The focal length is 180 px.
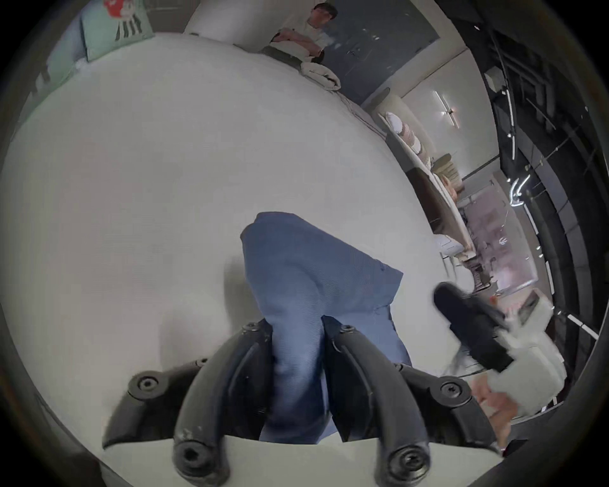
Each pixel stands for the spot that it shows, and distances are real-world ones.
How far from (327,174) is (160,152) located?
27.0 centimetres

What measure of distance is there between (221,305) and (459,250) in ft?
10.53

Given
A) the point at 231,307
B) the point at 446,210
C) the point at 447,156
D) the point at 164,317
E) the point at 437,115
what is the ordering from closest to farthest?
1. the point at 164,317
2. the point at 231,307
3. the point at 446,210
4. the point at 437,115
5. the point at 447,156

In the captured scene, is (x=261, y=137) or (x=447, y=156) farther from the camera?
(x=447, y=156)

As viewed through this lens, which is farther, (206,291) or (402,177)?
(402,177)

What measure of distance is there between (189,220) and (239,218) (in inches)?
2.02

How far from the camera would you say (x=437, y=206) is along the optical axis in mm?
1341

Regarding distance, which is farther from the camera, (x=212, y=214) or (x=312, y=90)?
(x=312, y=90)

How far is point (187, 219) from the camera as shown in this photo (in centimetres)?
14.6

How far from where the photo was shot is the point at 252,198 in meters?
0.20

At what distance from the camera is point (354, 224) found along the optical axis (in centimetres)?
29.5

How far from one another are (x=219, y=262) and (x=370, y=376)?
0.14 metres

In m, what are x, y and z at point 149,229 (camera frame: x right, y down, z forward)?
(-0.138, -0.012, 0.121)

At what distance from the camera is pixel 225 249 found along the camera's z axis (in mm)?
157

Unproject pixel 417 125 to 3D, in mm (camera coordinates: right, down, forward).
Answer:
(1939, -2038, 2272)

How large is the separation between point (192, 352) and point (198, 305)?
39 mm

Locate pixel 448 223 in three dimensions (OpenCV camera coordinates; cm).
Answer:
(141.2, -19.4, 139.9)

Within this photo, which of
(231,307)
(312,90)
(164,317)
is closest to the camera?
(164,317)

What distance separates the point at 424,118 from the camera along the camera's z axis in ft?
7.45

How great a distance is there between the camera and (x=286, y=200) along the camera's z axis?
22.7 centimetres

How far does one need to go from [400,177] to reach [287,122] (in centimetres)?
58.4

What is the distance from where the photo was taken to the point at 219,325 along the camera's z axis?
0.415 feet

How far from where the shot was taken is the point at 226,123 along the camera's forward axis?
0.22 m
